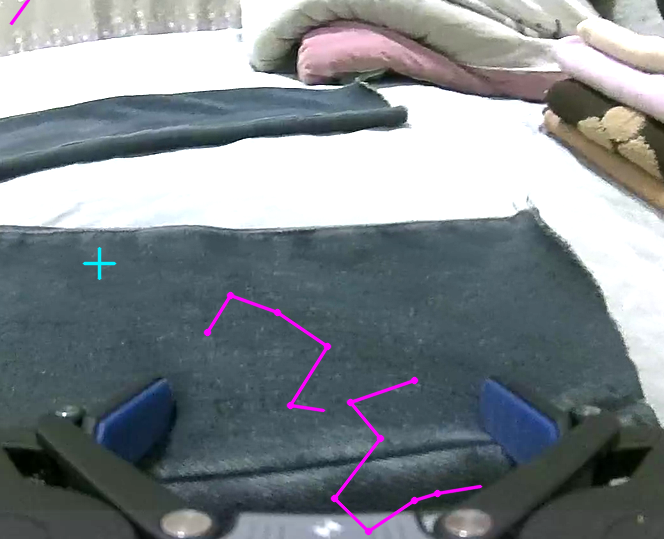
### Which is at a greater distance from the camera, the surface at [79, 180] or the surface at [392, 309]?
the surface at [79, 180]

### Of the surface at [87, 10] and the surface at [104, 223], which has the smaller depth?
The surface at [104, 223] is closer to the camera.

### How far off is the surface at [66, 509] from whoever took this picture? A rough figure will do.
It's 0.05m away.

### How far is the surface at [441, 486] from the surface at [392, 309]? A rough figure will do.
I get 0.08m.

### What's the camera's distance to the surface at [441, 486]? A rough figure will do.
I'd say 0.12m.

